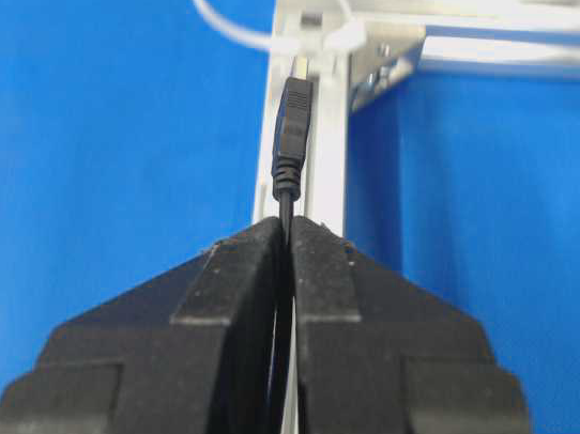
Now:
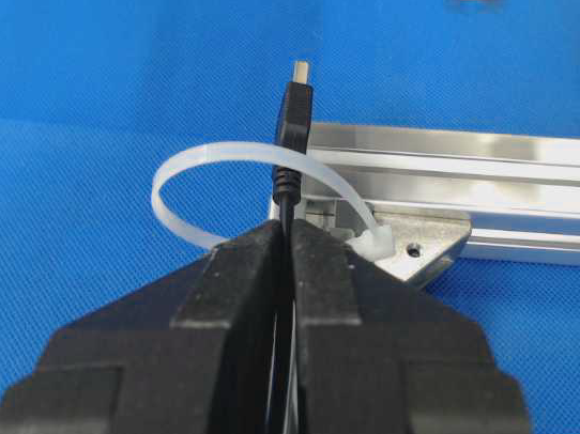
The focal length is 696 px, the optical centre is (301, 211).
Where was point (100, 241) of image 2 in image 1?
[142, 61]
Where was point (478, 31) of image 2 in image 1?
out of view
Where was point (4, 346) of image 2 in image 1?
[75, 130]
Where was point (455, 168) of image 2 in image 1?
out of view
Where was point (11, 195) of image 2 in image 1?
[71, 30]
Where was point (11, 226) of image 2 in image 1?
[73, 51]
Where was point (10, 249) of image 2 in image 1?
[74, 67]
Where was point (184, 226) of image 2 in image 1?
[212, 16]
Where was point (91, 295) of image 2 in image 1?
[138, 97]
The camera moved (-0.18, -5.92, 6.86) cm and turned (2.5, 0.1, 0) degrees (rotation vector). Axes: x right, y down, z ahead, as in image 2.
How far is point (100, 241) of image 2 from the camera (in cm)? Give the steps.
In image 1: (142, 61)
Lens distortion: small
Without the rotation = (142, 61) rotated by (-2.5, -0.1, 0) degrees = (142, 92)
Disparity in y = 92 − 241 = -149 px
Pixels from centre = 92 − 211 = -119 px
Depth = (focal length × move down − pixels from centre × move ahead) ÷ disparity = (696 × (-5.92) − (-119) × 6.86) ÷ (-149) = (-4120.32 − (-816.34)) ÷ (-149) = -3303.98 ÷ (-149) = 22.2 cm
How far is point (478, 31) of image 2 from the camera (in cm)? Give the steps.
In image 1: out of view, so can't triangulate
Depth ≈ 28.2 cm
